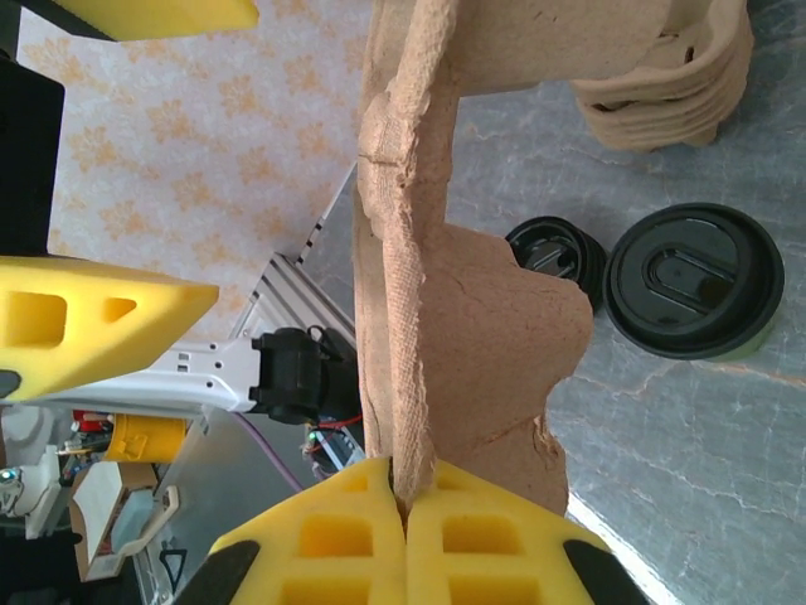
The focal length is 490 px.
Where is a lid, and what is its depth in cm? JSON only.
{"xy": [695, 274], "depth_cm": 25.9}
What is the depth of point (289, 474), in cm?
63.2
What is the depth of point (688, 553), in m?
0.329
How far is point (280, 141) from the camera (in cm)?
71.2
